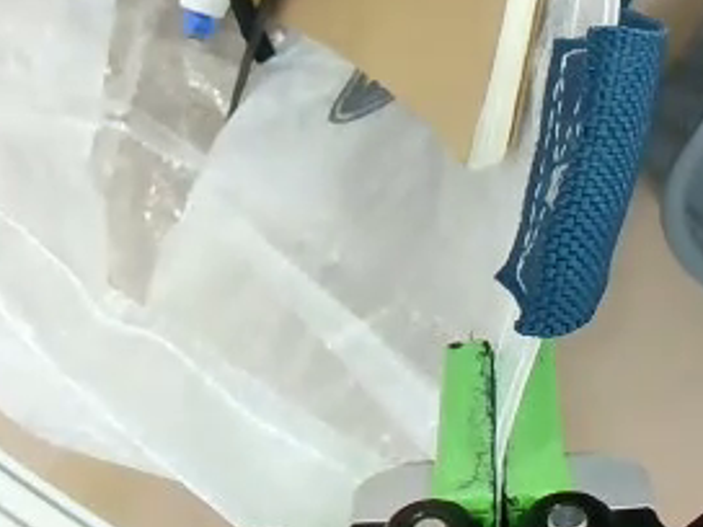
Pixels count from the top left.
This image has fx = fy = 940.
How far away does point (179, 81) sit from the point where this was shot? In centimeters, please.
33.7
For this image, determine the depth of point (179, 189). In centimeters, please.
34.2
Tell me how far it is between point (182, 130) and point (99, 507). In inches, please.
7.3
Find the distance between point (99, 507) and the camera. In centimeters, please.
41.4
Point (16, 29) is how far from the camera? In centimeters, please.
34.2
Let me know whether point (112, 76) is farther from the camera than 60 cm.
no
